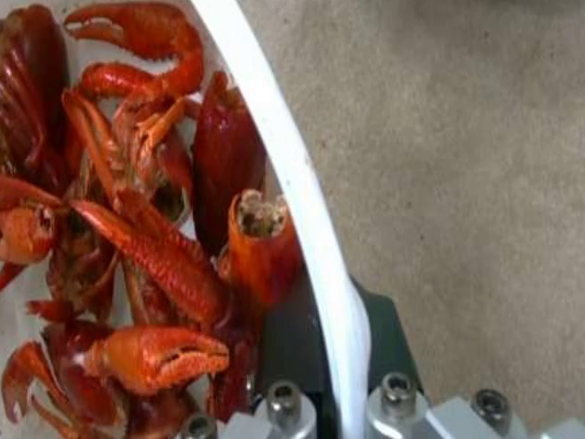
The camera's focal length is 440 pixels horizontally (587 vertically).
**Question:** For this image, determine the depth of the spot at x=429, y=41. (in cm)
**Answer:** The distance between the lens and the spot at x=429, y=41 is 72.8cm.

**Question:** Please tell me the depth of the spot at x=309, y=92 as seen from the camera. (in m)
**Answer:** In this image, the depth of the spot at x=309, y=92 is roughly 0.817m.

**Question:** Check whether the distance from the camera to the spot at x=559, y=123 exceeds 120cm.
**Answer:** No.

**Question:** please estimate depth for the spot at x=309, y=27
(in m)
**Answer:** Relative to the camera, the spot at x=309, y=27 sits at a depth of 0.819m.

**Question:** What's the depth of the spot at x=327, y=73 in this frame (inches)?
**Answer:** The distance from the camera to the spot at x=327, y=73 is 31.7in.

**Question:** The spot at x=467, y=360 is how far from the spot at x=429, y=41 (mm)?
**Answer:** The direct distance between the spot at x=429, y=41 and the spot at x=467, y=360 works out to 390mm.

